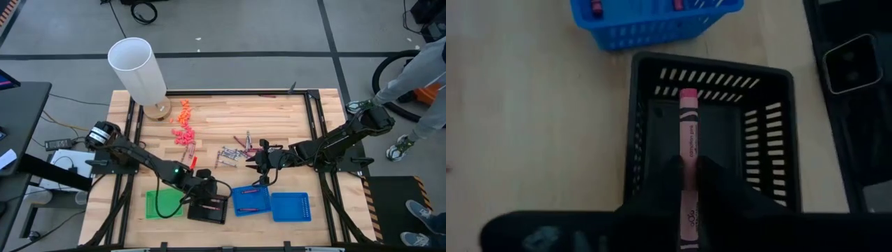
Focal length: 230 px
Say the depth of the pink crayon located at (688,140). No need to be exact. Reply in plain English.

From the viewpoint of this photo, the pink crayon located at (688,140) is 11cm away.

